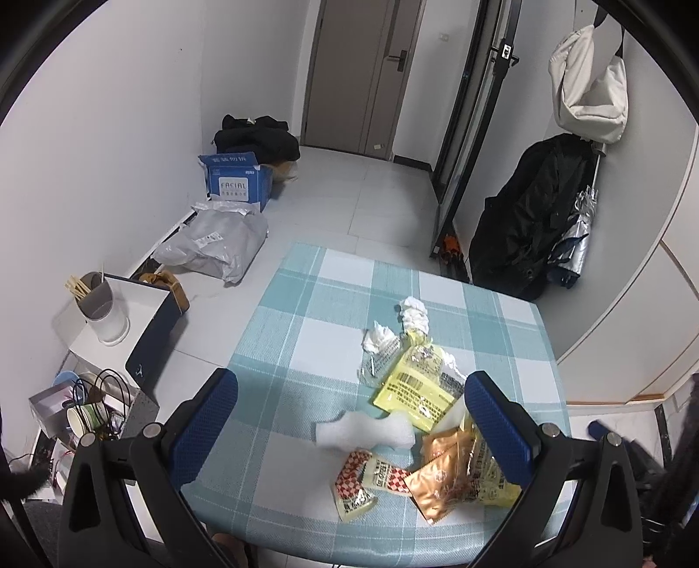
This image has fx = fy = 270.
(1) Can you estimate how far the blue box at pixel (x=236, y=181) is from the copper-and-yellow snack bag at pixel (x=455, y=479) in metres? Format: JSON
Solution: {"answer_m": 1.29}
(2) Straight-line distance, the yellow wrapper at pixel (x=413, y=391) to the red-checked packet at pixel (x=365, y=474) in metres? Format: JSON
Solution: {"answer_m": 0.10}
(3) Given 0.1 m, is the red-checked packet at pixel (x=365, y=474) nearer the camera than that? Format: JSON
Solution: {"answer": false}
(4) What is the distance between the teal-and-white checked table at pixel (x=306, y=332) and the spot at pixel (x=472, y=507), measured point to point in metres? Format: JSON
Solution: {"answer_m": 0.26}
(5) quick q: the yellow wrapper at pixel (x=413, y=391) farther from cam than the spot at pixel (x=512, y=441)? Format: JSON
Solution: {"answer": true}
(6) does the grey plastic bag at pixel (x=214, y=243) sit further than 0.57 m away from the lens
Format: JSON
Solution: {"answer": true}
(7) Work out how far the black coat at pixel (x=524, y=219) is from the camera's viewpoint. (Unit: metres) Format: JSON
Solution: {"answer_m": 0.45}
